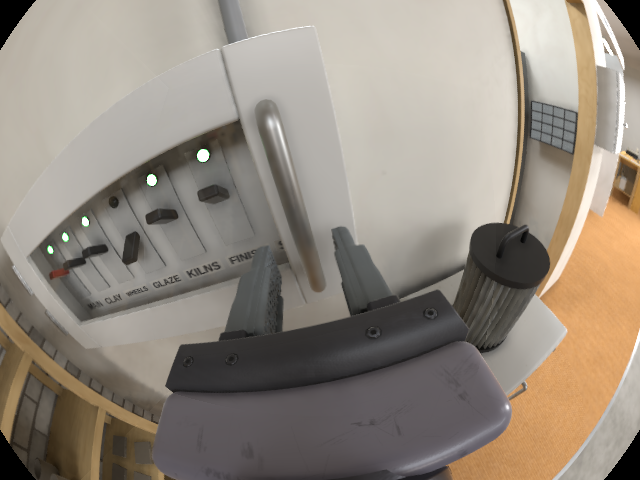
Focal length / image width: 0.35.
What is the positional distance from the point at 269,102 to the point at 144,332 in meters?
0.31

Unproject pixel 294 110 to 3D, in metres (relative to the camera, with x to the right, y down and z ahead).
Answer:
(-0.018, -0.093, 0.142)

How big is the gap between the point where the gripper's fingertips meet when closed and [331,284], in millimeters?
98

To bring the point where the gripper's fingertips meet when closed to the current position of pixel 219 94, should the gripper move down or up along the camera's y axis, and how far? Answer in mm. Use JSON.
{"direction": "up", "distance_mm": 111}

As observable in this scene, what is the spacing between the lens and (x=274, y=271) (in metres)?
0.14

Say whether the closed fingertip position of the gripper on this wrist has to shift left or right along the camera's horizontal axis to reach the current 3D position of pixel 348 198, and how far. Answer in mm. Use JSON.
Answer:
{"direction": "right", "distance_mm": 35}

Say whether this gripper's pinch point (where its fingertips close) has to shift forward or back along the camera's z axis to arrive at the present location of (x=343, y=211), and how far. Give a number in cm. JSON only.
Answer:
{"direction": "forward", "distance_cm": 4.2}

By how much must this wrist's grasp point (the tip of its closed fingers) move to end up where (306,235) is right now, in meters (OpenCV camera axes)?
(0.001, -0.013, -0.008)

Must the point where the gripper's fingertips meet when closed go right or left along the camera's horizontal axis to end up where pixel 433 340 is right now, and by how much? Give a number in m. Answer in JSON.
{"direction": "right", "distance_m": 0.040}

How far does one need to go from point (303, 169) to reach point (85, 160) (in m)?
0.20

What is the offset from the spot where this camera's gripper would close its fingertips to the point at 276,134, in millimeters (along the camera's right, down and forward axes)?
(-13, -65, -45)

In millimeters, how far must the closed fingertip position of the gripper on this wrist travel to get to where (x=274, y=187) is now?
59

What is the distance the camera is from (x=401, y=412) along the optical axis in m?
0.04

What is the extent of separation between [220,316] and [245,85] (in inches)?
9.11

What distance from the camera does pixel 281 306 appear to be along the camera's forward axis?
125mm

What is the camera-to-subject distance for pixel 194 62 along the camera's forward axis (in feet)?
0.34

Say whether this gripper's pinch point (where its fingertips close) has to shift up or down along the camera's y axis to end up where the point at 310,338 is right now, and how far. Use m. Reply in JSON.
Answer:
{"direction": "down", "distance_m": 0.019}

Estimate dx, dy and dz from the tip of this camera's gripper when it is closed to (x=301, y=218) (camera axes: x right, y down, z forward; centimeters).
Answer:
(-0.1, -2.3, -1.5)

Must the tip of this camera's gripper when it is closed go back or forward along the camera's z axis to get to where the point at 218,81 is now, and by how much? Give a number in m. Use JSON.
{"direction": "back", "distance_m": 0.036}

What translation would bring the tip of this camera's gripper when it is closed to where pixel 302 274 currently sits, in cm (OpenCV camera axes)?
(-0.7, 2.5, 7.0)
